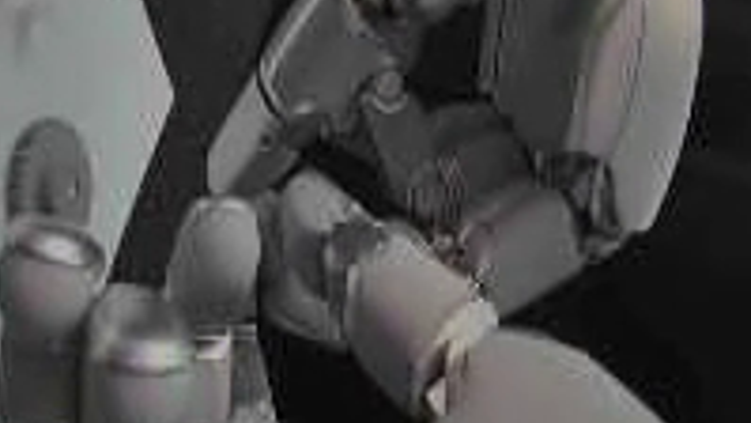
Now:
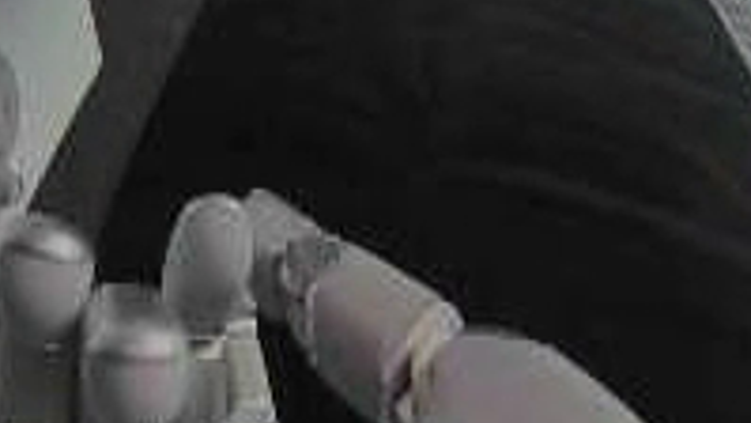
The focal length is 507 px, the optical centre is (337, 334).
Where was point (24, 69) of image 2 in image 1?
[91, 130]
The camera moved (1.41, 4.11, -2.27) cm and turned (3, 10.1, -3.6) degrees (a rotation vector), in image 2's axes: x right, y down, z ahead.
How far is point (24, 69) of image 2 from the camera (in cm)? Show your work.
Same point in image 1: (91, 130)
Lens distortion: too large to triangulate
Depth ≈ 27.4 cm
